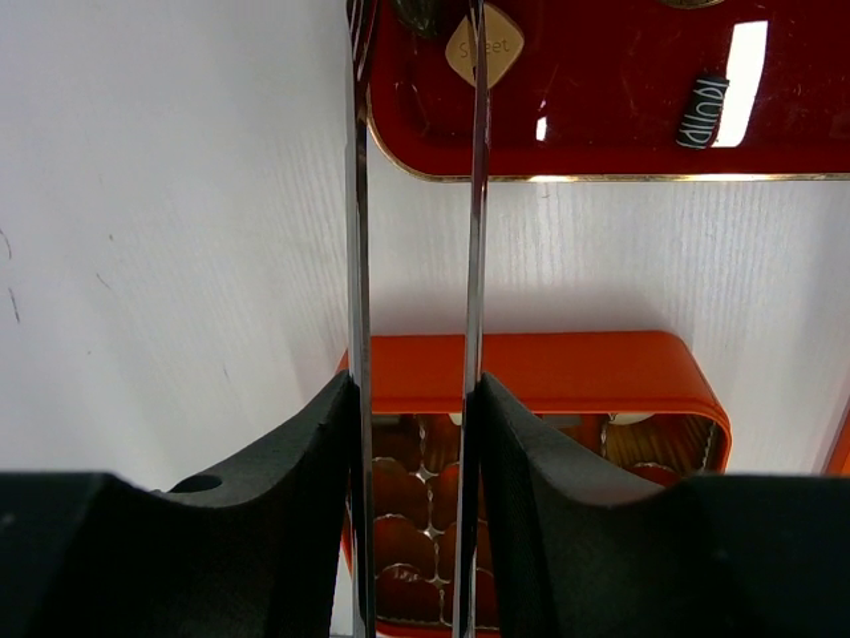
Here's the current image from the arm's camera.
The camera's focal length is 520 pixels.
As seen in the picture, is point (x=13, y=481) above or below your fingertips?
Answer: Below.
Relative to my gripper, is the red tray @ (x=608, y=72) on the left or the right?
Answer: Right.
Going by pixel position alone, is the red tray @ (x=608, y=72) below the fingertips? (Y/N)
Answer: N.
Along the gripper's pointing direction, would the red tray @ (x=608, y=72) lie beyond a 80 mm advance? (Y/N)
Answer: Y.
